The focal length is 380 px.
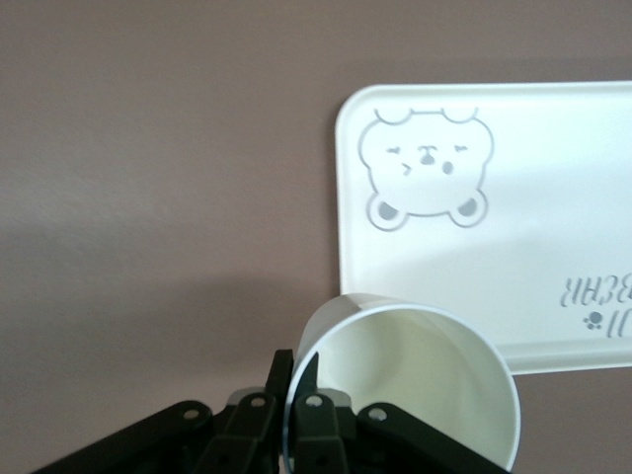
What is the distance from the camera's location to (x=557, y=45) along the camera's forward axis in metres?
0.29

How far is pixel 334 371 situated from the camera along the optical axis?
20.1 cm

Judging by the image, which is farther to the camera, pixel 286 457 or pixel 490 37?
pixel 490 37

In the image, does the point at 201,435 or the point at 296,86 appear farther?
the point at 296,86

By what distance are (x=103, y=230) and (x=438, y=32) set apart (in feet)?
0.94

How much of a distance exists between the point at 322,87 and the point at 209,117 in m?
0.08

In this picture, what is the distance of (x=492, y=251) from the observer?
297 mm

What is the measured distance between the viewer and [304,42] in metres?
0.27

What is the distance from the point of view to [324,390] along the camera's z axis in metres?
0.13

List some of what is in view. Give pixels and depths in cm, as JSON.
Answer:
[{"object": "tray", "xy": [514, 237], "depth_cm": 29.8}]

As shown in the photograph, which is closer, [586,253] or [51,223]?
[51,223]

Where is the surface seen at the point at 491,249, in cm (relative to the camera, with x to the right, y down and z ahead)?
(13.4, 0.6, 29.7)

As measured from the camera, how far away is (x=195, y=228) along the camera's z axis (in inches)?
11.10

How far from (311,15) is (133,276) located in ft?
0.76

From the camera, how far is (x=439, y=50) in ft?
0.92

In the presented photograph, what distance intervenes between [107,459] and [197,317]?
19.9cm

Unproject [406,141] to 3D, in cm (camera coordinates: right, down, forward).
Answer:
(6.5, -7.4, 28.3)

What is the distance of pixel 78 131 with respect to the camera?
26.9cm
